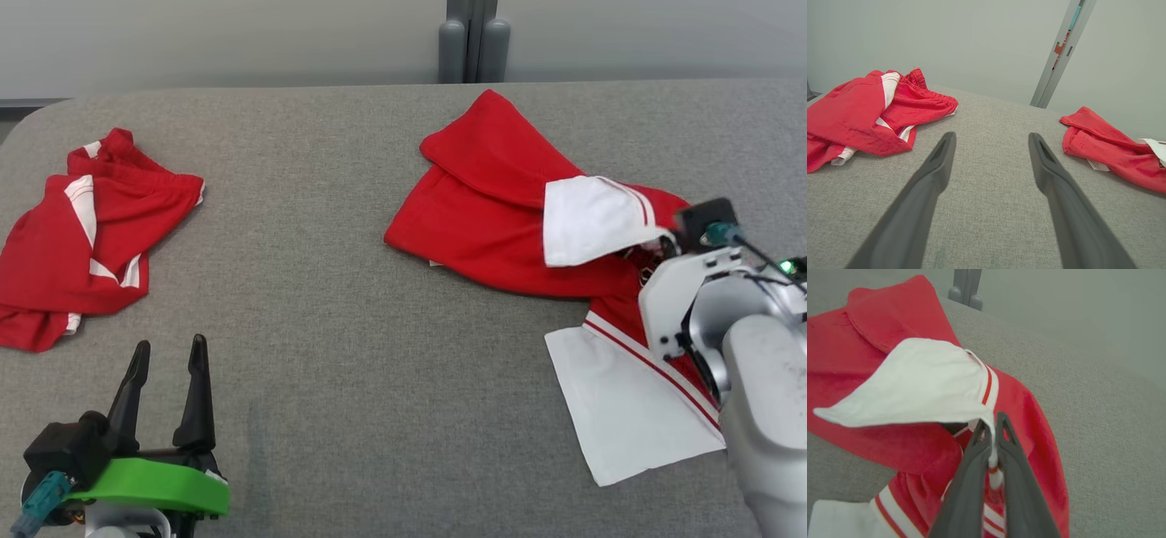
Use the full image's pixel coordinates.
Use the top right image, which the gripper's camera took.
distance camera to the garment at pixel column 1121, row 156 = 27.4 cm.
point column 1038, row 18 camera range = 58.1 cm.
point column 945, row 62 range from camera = 67.7 cm.
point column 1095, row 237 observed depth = 5.5 cm.
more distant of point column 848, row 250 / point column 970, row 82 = Point column 970, row 82.
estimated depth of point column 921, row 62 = 68.1 cm.
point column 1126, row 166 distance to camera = 27.4 cm.
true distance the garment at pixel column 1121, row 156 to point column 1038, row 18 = 51.9 cm.
